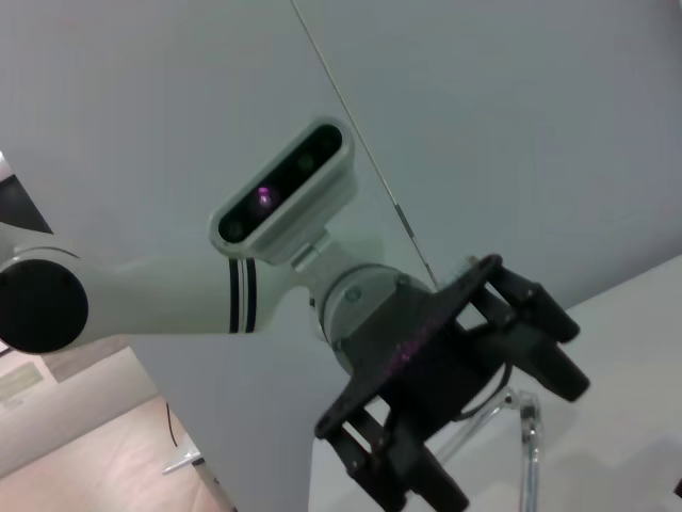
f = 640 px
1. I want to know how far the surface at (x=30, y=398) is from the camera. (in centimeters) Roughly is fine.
335 cm.
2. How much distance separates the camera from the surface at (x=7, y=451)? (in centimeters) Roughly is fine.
338 cm.
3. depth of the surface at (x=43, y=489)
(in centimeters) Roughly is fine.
291 cm.
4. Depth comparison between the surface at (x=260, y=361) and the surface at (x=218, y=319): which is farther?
The surface at (x=260, y=361).
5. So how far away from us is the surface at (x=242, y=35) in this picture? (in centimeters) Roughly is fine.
66 cm.
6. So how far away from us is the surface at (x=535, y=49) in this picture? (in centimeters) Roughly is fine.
68 cm.
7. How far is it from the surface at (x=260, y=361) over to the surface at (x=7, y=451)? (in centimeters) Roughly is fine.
322 cm.
